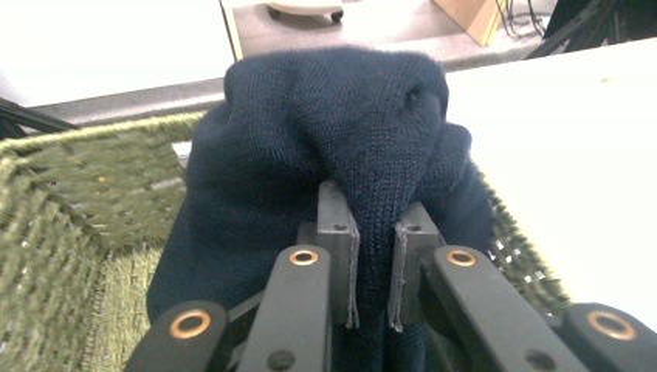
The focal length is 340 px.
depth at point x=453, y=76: 46.6 centimeters
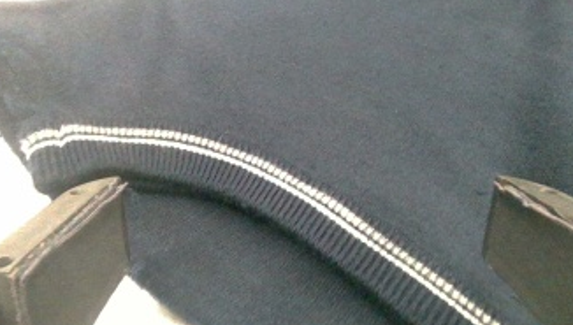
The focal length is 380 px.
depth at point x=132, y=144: 14.4 centimeters
